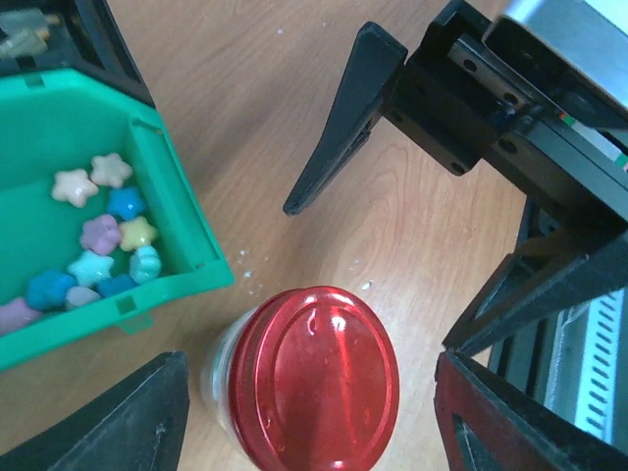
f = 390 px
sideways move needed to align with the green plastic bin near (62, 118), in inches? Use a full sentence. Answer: Measured sideways from the fingers, the position of the green plastic bin near (62, 118) is 5.1 in to the left.
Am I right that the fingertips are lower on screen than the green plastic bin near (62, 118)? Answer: Yes.
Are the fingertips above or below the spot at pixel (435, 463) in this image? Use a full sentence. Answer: The fingertips appear above the spot at pixel (435, 463) in the image.
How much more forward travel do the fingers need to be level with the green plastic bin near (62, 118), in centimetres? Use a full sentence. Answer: The along-axis distance from the fingertips to the green plastic bin near (62, 118) works out to 12.9 cm.
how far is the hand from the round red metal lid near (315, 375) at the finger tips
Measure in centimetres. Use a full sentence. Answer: From the fingertips, the distance to the round red metal lid near (315, 375) comes to 2.7 cm.
